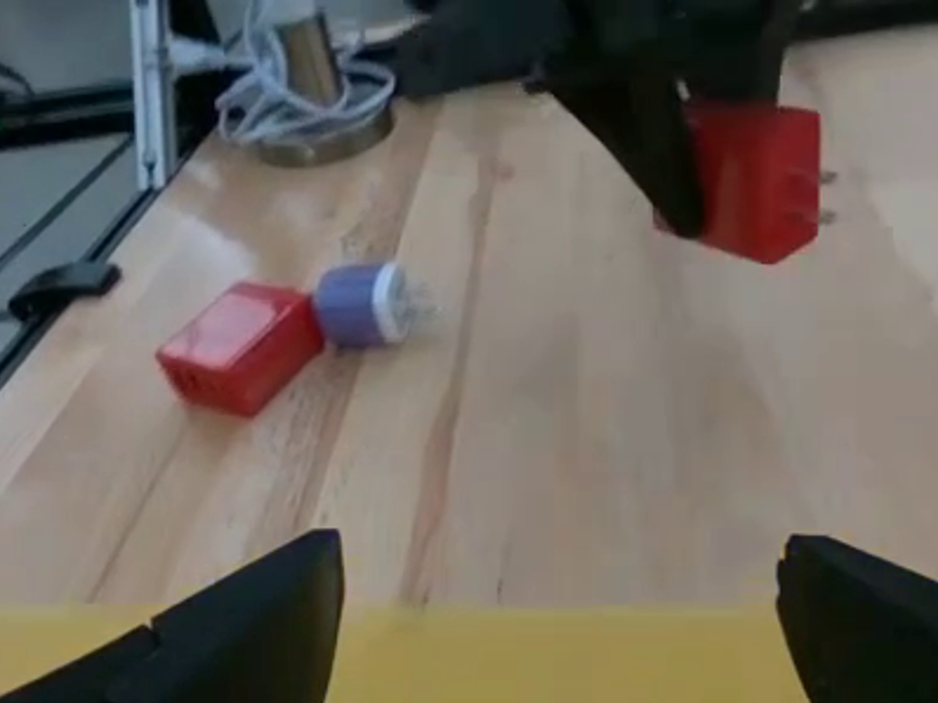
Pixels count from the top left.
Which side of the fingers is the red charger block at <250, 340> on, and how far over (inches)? From here, 4.2 in left.
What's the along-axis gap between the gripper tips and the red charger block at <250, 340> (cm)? Approximately 20.7 cm.
